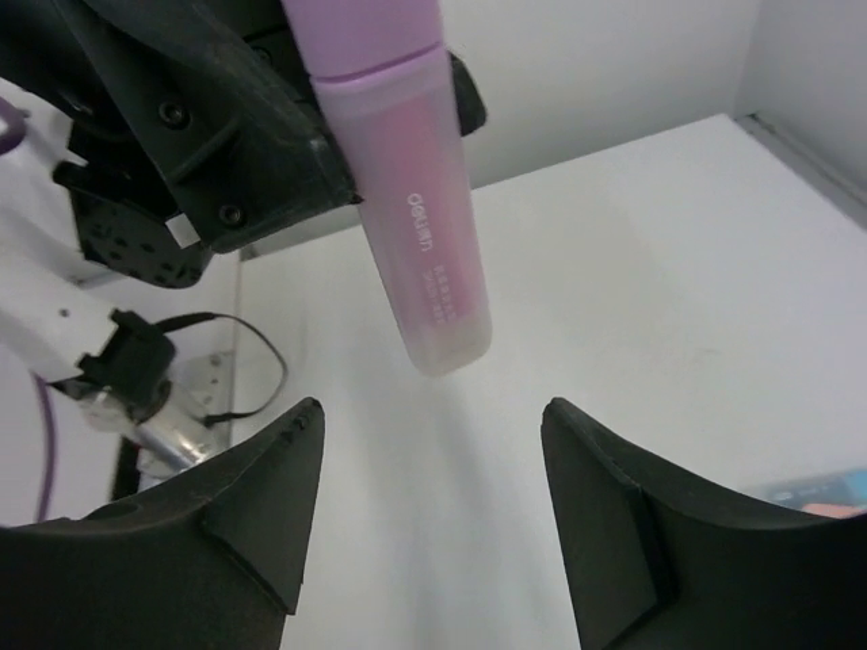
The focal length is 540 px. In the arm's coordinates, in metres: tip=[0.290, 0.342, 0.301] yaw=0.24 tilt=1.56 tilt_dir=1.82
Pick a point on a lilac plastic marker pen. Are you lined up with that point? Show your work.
Lilac plastic marker pen: at (374, 54)
Going straight down, the gripper lands at: (432, 412)
Offset right in the picture ≈ 0.010 m (measured parallel to the ground, though from here the point appears left of the landing spot)
Offset up in the picture ≈ 0.007 m
Picture right, in the arm's axes = (cos(yaw), sin(yaw)) = (cos(0.24), sin(0.24)) = (0.971, 0.238)
Picture up, in the arm's axes = (-sin(yaw), cos(yaw)) = (-0.238, 0.971)
Move = offset right × picture right + offset up × picture up = 0.010 × (0.971, 0.238) + 0.007 × (-0.238, 0.971) = (0.008, 0.009) m
New position = tip + move = (0.290, 0.342) + (0.008, 0.009) = (0.298, 0.351) m
Length of the move = √(0.008² + 0.009²) = 0.012 m
Lined up (within 0.02 m)? 0.012 < 0.02, so yes
